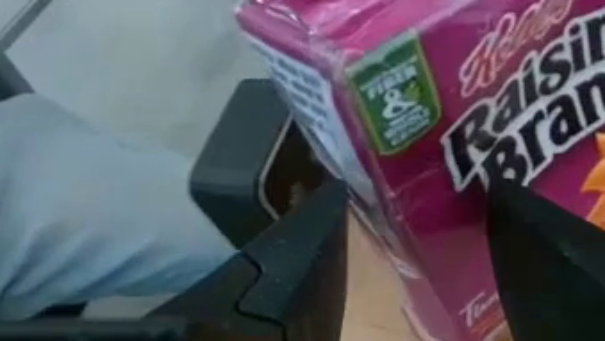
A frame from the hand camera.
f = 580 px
How far do I need to slide sideways to line up with the pink box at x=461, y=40, in centimeters?
Answer: right: 0.5
End effector frame, image vertical: up or down toward the pink box?
Answer: up
